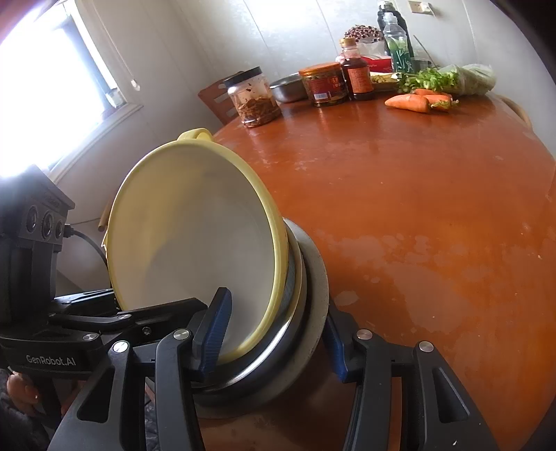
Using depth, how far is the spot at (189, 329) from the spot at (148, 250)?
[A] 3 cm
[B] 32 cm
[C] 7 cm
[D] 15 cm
[C]
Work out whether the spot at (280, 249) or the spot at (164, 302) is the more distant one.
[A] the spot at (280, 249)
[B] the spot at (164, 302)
[B]
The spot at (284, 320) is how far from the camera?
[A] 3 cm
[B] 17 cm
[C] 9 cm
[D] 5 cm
[C]
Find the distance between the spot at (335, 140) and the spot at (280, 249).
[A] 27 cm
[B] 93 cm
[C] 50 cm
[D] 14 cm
[A]
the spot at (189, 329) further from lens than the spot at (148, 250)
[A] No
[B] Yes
[A]
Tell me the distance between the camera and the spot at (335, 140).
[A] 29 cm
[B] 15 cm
[A]
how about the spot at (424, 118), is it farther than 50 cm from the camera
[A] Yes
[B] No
[B]
